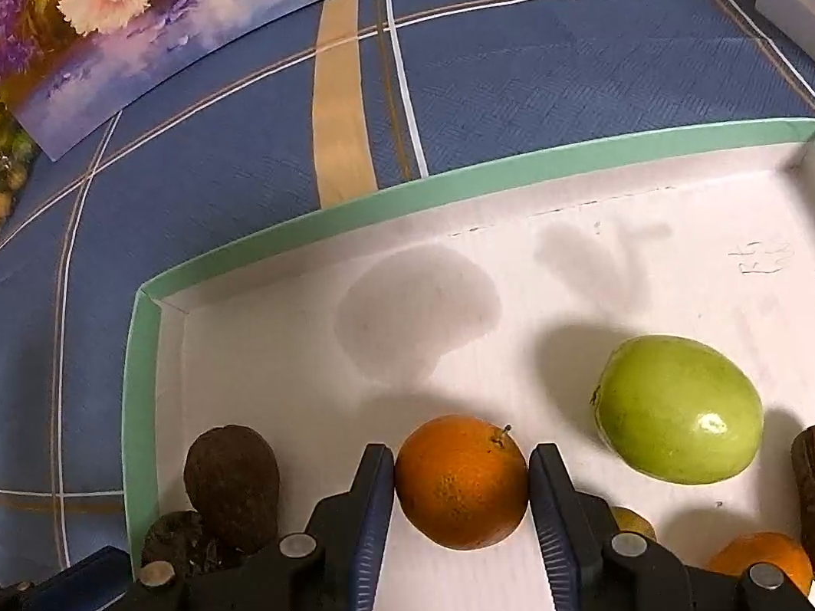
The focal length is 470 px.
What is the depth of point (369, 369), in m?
0.16
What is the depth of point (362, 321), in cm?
16.9
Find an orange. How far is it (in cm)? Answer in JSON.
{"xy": [460, 472], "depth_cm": 11.2}
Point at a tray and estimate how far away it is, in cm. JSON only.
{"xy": [486, 289], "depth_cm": 16.3}
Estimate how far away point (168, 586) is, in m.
0.06
